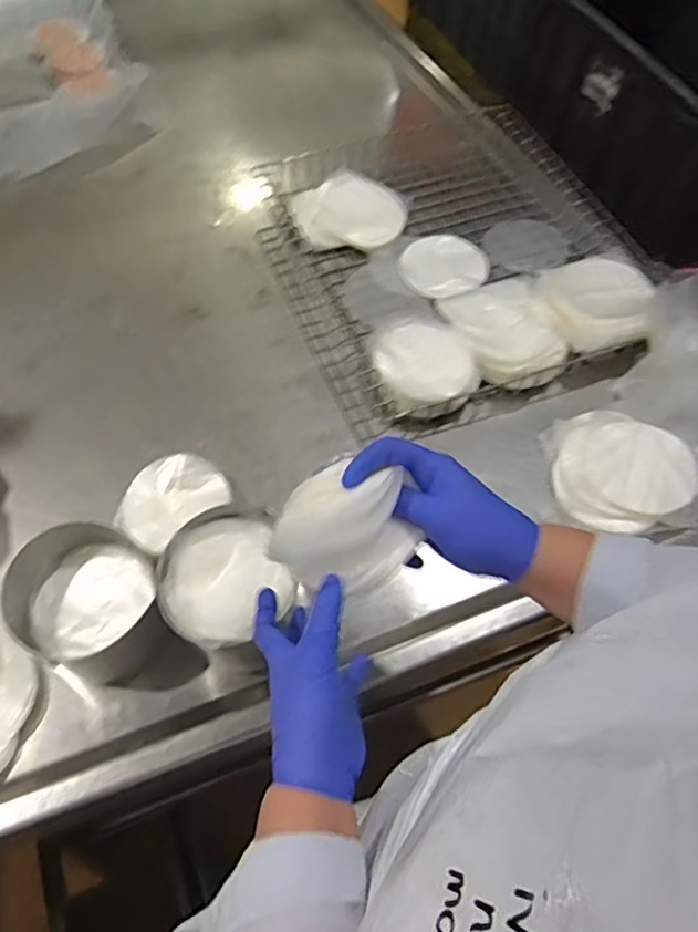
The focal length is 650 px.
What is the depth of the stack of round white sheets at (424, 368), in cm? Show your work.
Opposite edges: (372, 368), (478, 368)
Real size ≈ 13.5 cm
Size in pixels = 478 - 372 = 106 px
Depth = focal length * real size / size in pixels = 650 * 13.5 / 106 = 82.8 cm
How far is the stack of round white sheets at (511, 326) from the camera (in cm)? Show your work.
Opposite edges: (477, 288), (542, 385)
Real size ≈ 15.2 cm
Size in pixels = sqrt((542 - 477)^2 + (385 - 288)^2) = 117 px
Depth = focal length * real size / size in pixels = 650 * 15.2 / 117 = 84.4 cm
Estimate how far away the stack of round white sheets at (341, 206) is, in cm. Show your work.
Opposite edges: (288, 210), (407, 210)
Real size ≈ 18.1 cm
Size in pixels = 407 - 288 = 119 px
Depth = focal length * real size / size in pixels = 650 * 18.1 / 119 = 98.9 cm
